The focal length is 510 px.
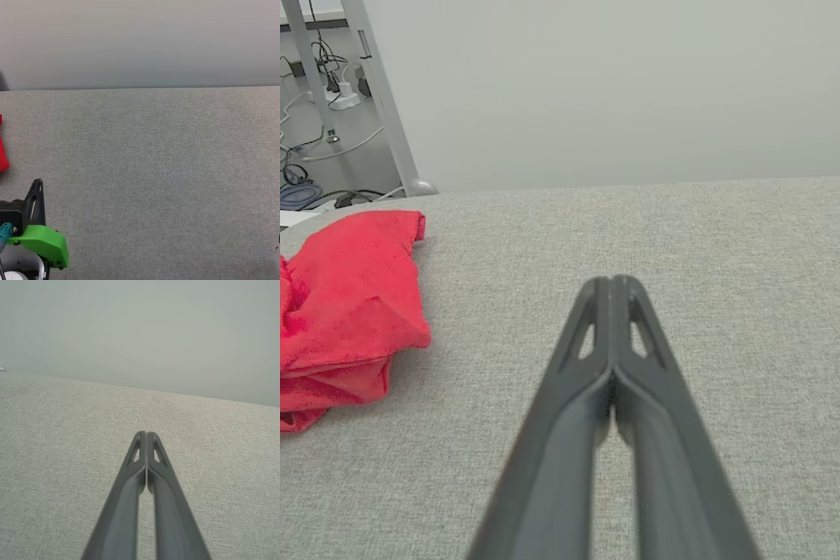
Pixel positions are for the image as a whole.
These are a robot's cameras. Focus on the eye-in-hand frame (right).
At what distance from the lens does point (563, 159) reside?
703 mm

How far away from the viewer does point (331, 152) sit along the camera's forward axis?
1536mm

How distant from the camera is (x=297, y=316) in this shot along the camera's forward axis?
0.917 feet

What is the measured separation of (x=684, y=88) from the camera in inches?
24.18

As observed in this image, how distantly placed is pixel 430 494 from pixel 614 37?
1.739 feet

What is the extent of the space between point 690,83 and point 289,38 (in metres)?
2.621

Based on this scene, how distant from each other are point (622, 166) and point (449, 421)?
0.504 m

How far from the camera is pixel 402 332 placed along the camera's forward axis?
0.836 feet

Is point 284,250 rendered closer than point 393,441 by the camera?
No

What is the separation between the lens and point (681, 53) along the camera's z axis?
0.586 meters

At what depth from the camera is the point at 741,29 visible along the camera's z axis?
55.9 cm

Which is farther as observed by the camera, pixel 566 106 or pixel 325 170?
pixel 325 170

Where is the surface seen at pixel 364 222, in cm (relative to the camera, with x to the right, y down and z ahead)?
(-13.4, -4.0, 35.8)

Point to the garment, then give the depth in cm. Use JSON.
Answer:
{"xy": [309, 318], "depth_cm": 27.1}

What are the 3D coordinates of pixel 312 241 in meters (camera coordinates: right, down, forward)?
(-0.167, -0.027, 0.354)

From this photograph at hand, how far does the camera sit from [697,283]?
326 millimetres

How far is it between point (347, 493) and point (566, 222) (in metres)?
0.241
